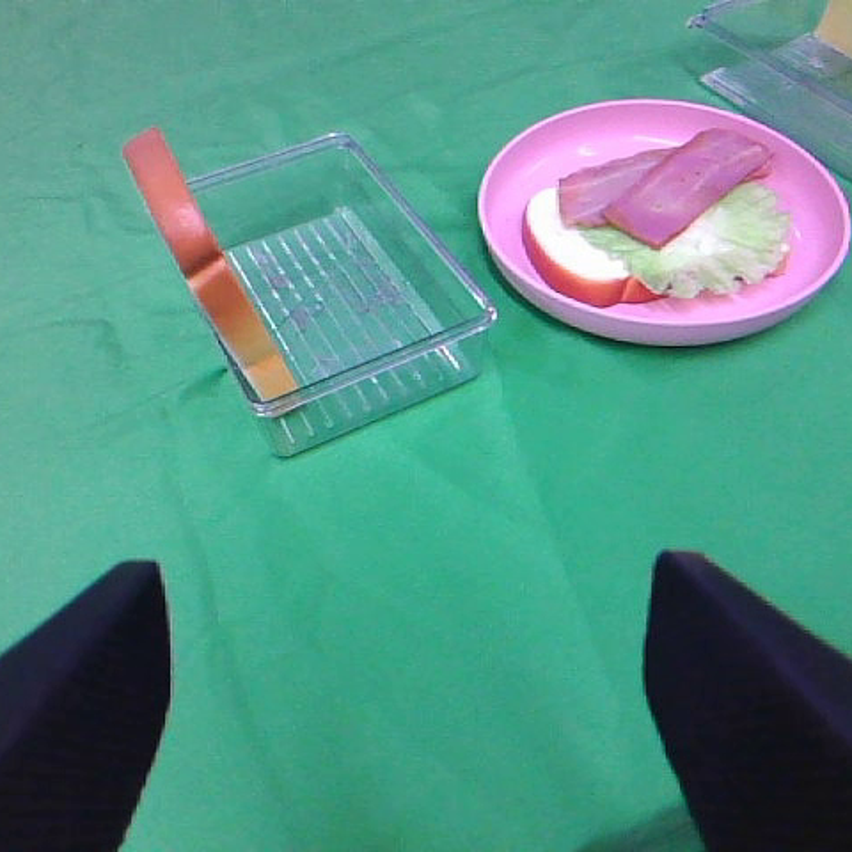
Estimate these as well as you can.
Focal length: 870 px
Is the Euclidean distance from the gripper fingertips to the plate @ (x=673, y=323) greater than 30 centimeters? Return JSON.
Answer: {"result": true}
Is the hand placed to the left of the bread @ (x=563, y=254)? Return JSON.
Answer: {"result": true}
Quick check: if the gripper pushes 70 centimeters straight ahead, do the fingertips stop short of the bread @ (x=563, y=254)? Return JSON.
Answer: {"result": false}
